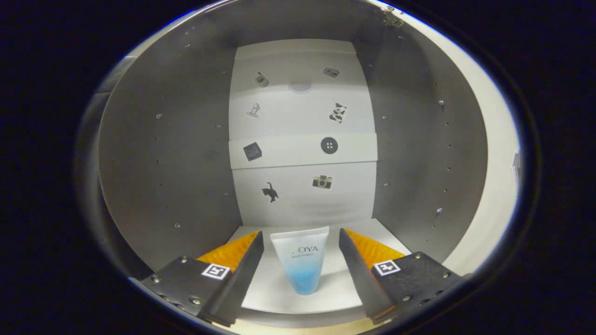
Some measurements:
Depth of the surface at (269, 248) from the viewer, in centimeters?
25.5
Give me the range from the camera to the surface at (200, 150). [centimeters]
22.6
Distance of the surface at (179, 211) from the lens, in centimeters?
16.3
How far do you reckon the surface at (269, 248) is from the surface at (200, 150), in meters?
0.244
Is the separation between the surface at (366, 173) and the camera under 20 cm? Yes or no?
No
